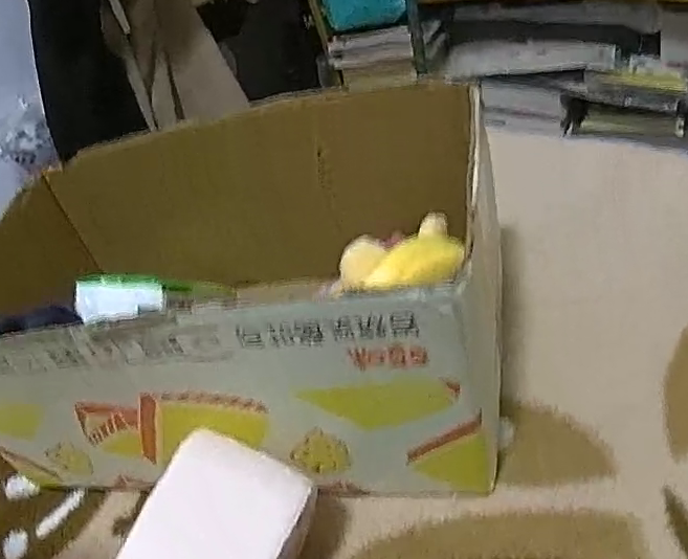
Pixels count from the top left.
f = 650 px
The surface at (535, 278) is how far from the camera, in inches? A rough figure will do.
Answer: 13 inches.
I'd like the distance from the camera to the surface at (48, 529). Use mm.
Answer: 285 millimeters.
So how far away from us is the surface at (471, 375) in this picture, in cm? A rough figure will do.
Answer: 20 centimeters.
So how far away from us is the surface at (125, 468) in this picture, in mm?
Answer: 272 millimeters.
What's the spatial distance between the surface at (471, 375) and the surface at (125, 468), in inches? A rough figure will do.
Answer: 7 inches.
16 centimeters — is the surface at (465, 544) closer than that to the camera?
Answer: No.
